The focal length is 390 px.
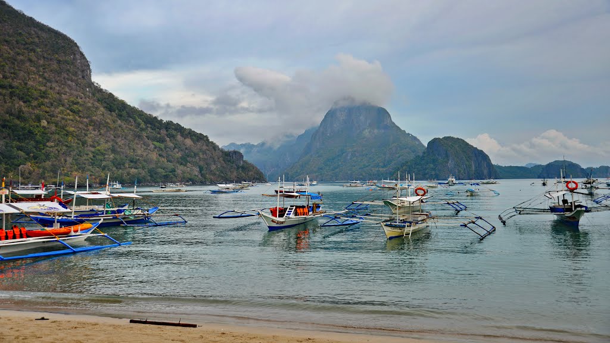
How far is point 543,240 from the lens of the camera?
33.1 meters

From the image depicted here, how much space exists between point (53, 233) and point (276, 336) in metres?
23.2

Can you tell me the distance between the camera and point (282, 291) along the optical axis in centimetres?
1819

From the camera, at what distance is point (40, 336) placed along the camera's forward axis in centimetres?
1062

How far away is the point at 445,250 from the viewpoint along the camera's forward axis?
28844mm

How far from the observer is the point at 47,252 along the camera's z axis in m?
26.8

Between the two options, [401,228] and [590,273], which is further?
[401,228]

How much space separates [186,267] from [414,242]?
1822cm

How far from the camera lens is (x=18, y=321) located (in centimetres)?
1248

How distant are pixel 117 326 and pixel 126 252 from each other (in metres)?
17.4

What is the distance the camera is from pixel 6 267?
23000 mm

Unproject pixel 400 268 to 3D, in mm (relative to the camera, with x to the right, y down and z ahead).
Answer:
(5527, 5631, 22781)

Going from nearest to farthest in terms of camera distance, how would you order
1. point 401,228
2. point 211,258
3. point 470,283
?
point 470,283, point 211,258, point 401,228

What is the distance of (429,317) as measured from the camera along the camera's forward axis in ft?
48.4

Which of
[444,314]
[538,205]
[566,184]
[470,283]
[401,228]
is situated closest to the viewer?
[444,314]

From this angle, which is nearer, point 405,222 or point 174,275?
point 174,275

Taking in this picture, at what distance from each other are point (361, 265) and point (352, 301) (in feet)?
23.4

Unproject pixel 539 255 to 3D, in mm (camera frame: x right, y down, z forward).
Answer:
(16095, 5747, 26891)

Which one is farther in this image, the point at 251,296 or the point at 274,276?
the point at 274,276

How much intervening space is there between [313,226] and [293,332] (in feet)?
100

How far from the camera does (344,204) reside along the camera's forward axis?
260ft

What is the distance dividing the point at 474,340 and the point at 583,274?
13191 mm

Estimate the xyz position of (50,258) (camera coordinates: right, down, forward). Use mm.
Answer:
(-16683, 5678, 25656)
